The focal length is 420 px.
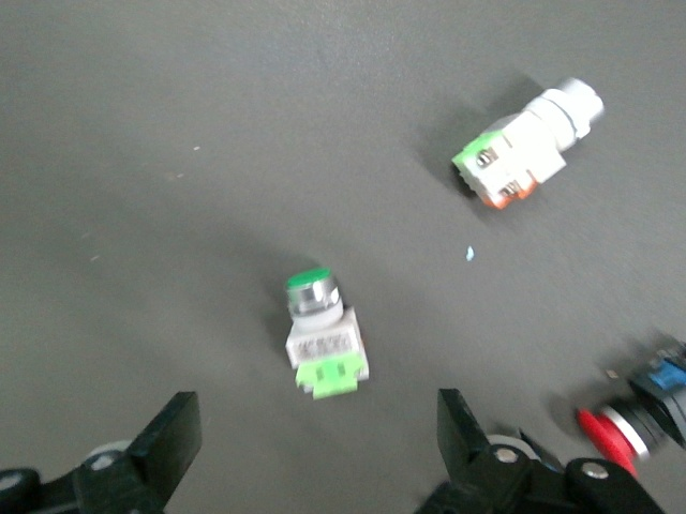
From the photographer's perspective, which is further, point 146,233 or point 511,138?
point 146,233

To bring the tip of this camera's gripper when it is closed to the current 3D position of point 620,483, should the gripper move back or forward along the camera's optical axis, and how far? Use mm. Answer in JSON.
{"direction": "back", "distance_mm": 72}

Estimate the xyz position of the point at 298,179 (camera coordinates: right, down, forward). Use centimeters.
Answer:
(-2.5, -4.4, 22.1)

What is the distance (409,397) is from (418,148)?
0.146 meters

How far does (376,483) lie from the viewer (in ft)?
0.871

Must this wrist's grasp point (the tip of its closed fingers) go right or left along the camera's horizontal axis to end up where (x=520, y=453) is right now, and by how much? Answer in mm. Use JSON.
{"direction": "right", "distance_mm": 55}

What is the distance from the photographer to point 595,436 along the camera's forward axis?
231 millimetres

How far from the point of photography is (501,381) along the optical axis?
0.247m

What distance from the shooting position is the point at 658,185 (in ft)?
0.720

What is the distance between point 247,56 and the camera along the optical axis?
207 millimetres

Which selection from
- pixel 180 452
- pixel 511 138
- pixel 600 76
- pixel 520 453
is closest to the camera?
pixel 520 453

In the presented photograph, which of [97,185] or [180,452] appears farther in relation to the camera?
[97,185]

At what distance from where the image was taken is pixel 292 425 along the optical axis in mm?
256

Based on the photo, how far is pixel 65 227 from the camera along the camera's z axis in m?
0.228

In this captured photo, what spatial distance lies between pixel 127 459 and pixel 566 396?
0.785 feet

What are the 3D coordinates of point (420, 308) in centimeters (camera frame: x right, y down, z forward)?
(4.2, 2.7, 23.7)

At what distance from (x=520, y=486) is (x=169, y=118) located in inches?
8.58

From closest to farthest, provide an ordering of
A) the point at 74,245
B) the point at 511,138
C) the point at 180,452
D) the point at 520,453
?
1. the point at 520,453
2. the point at 180,452
3. the point at 511,138
4. the point at 74,245

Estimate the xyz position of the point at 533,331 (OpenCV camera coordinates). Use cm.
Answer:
(10.8, 4.1, 24.0)

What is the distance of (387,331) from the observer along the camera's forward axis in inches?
9.49

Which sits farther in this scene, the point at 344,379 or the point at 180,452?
the point at 344,379

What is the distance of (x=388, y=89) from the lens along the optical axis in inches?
8.27

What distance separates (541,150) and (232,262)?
0.166 m

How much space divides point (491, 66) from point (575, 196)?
8.2 centimetres

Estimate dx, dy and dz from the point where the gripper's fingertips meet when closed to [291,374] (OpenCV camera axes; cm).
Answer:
(-2.3, 0.5, 8.4)

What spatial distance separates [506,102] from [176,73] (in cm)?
16.9

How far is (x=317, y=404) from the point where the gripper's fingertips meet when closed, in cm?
9.2
